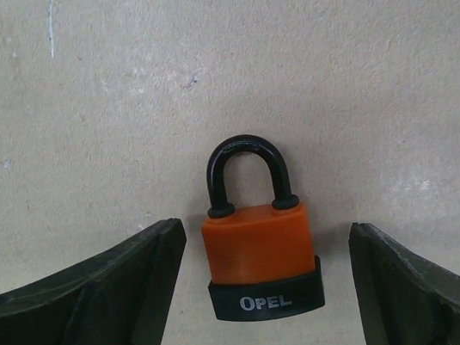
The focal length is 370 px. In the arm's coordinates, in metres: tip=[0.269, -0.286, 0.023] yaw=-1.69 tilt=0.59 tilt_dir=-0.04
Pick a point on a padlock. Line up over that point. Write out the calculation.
Padlock: pixel (265, 286)
Going straight down, the gripper lands at: (265, 229)
Error right in the picture ≈ 0.001 m
Error up in the picture ≈ -0.019 m
Picture right, in the arm's axes = (cos(yaw), sin(yaw)) = (cos(-1.69), sin(-1.69)) = (-0.119, -0.993)
Picture up, in the arm's axes = (-sin(yaw), cos(yaw)) = (0.993, -0.119)
Move = error right × picture right + error up × picture up = 0.001 × (-0.119, -0.993) + (-0.019) × (0.993, -0.119) = (-0.019, 0.001) m
Target = tip + move = (0.269, -0.286) + (-0.019, 0.001) = (0.250, -0.285) m
Length of the move = √((-0.019)² + 0.001²) = 0.019 m
Lined up before the move (within 0.02 m)? 0.019 < 0.02, so yes
